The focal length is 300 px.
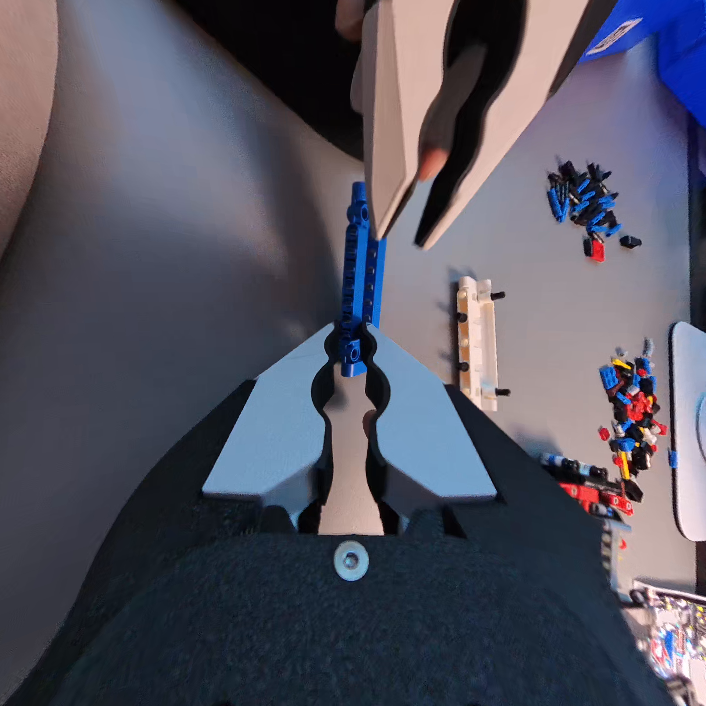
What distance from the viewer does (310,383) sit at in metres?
0.094

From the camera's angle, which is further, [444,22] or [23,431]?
[23,431]

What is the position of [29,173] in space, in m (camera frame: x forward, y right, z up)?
(0.111, -0.121, 0.067)

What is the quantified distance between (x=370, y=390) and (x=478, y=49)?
0.131 m

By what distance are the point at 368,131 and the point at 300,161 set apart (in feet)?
0.261

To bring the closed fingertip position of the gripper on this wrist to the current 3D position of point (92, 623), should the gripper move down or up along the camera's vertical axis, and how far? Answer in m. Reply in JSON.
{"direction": "down", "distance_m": 0.056}

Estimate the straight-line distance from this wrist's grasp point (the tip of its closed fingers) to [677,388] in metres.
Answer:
0.377

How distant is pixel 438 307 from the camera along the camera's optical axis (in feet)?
0.637

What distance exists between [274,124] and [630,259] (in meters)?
0.358

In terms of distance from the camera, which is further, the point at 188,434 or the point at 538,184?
the point at 538,184

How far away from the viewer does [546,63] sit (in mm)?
99

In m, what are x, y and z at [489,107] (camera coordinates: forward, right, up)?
(0.100, 0.046, 0.083)

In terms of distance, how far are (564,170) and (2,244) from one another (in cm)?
37.6

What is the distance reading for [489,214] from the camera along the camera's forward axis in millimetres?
224

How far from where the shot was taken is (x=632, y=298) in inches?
11.73

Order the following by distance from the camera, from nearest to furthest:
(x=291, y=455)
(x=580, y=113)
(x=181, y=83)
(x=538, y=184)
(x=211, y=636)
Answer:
(x=211, y=636)
(x=291, y=455)
(x=181, y=83)
(x=538, y=184)
(x=580, y=113)

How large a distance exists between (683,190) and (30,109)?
2.005ft

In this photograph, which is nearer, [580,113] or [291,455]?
[291,455]

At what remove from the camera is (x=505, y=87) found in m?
0.098

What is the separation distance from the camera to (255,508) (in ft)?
0.202

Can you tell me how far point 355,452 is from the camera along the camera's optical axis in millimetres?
160

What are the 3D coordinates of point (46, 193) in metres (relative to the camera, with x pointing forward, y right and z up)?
(0.118, -0.122, 0.063)

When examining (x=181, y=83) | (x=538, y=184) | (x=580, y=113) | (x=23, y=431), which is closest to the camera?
(x=23, y=431)

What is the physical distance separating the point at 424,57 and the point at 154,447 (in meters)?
0.167

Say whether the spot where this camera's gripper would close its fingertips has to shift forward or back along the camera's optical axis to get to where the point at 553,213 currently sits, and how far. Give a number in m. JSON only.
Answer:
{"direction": "forward", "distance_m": 0.105}

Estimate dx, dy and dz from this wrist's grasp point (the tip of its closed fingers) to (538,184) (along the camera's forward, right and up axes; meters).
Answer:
(0.100, 0.158, 0.129)

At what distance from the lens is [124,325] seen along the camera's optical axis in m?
0.124
